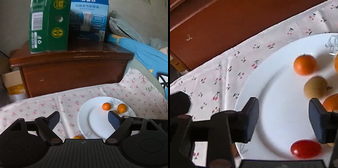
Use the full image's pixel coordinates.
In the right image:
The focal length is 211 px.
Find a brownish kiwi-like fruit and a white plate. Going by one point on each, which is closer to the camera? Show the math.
Brownish kiwi-like fruit: at (315, 87), depth ≈ 22.9 cm
White plate: at (262, 89), depth ≈ 28.9 cm
Comparison: 22.9 < 28.9
Answer: brownish kiwi-like fruit
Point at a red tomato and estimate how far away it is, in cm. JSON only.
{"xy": [306, 149], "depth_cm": 19.0}
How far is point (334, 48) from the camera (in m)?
0.274
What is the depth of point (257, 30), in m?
0.391
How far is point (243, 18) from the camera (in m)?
0.369
